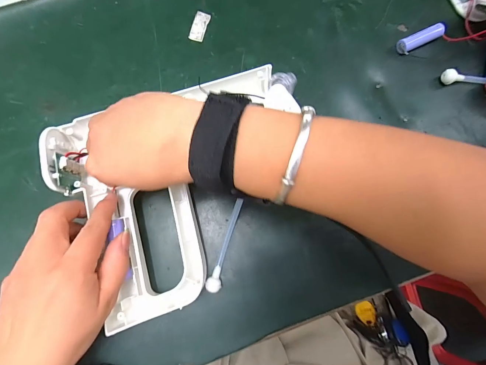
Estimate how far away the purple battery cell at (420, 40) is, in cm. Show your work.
Edges: (396, 50), (445, 25)
Real span ≈ 5.9 cm
Span in pixels = √((445 − 396)² + (50 − 25)²) = 55 px
Focal length ≈ 270 px
Distance from the camera = focal length × real span / span in pixels = 270 × 5.9 / 55 = 29.0 cm
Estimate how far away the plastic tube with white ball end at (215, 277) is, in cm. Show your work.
Edges: (243, 199), (209, 292)
Real span ≈ 9.0 cm
Span in pixels = √((243 − 209)² + (292 − 199)²) = 99 px
Distance from the camera = focal length × real span / span in pixels = 270 × 9.0 / 99 = 24.5 cm
